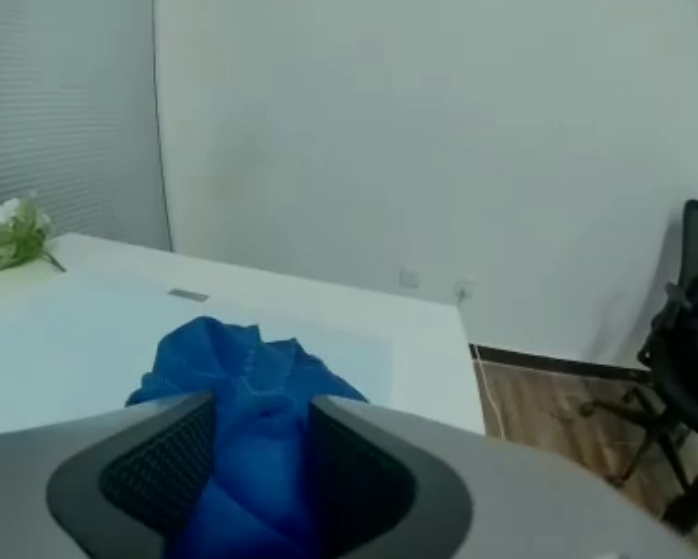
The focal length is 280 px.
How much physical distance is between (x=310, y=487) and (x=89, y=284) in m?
0.388

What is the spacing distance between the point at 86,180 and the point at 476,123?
1475 mm

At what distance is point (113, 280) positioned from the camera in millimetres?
297

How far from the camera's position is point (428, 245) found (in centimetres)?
124.4

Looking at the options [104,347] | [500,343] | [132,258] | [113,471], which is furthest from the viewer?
[500,343]

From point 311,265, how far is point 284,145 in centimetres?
55.1

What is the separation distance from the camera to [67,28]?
388 mm

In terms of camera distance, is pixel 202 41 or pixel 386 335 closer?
pixel 386 335

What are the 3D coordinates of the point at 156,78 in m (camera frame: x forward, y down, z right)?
(0.833, -0.882, -0.776)

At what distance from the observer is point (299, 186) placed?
3.683ft

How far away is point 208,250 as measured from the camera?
122.2cm

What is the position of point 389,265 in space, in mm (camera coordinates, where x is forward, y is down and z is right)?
(1296, -61, 185)

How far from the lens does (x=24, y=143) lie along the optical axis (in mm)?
400

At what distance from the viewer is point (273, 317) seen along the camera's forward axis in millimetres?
287

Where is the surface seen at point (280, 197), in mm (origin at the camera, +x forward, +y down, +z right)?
(1139, -355, -283)

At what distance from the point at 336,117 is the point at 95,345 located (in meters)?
1.094

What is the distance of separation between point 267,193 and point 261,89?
0.434 meters

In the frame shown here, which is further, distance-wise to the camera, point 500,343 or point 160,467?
point 500,343

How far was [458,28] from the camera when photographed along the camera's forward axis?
33.21 inches

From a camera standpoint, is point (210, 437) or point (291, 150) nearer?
point (210, 437)

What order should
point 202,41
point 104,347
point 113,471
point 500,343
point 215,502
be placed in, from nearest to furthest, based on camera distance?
point 113,471 → point 215,502 → point 104,347 → point 202,41 → point 500,343

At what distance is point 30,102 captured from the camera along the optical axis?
0.374 metres

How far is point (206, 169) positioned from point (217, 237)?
32.7 centimetres
